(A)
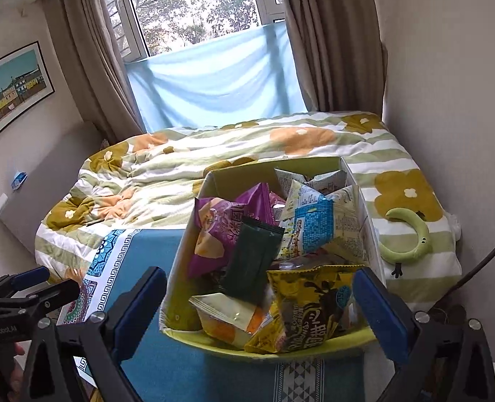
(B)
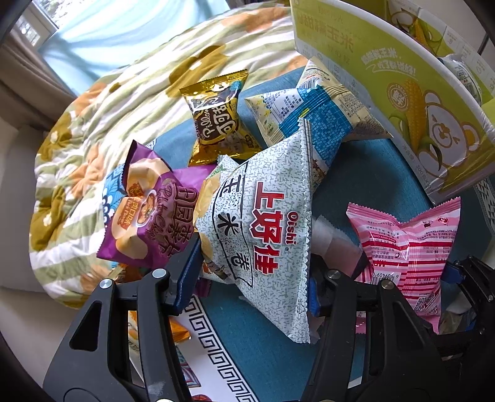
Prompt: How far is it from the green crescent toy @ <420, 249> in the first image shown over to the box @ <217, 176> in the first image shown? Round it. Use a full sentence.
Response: The green crescent toy @ <420, 249> in the first image shown and the box @ <217, 176> in the first image shown sit about 53 cm from each other.

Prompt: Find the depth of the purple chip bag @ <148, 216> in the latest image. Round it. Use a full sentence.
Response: Seen from the camera, the purple chip bag @ <148, 216> in the latest image lies at a depth of 14 cm.

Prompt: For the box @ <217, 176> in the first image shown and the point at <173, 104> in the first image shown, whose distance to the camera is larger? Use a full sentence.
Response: Between the box @ <217, 176> in the first image shown and the point at <173, 104> in the first image shown, the object deeper in the scene is the point at <173, 104> in the first image shown.

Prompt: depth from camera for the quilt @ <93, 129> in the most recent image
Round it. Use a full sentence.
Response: In camera coordinates, the quilt @ <93, 129> in the most recent image has a depth of 63 cm.

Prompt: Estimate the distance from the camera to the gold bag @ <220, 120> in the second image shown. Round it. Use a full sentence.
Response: In camera coordinates, the gold bag @ <220, 120> in the second image shown has a depth of 18 cm.

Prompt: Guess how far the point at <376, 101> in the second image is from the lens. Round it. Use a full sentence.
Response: The point at <376, 101> in the second image has a depth from the camera of 15 cm.

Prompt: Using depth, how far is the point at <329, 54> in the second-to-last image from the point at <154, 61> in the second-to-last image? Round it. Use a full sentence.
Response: The distance from the point at <329, 54> in the second-to-last image to the point at <154, 61> in the second-to-last image is 116 cm.

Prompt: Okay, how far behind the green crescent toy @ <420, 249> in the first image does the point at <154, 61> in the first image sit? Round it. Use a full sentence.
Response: The difference in camera distance, the point at <154, 61> in the first image minus the green crescent toy @ <420, 249> in the first image, is 80 cm.

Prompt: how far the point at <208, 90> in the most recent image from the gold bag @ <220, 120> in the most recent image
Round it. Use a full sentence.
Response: Measured point to point, the point at <208, 90> in the most recent image and the gold bag @ <220, 120> in the most recent image are 5 cm apart.

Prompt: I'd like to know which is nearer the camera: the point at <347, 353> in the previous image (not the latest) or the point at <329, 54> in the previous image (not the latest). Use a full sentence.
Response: Of the point at <347, 353> in the previous image (not the latest) and the point at <329, 54> in the previous image (not the latest), nearest the camera position is the point at <347, 353> in the previous image (not the latest).

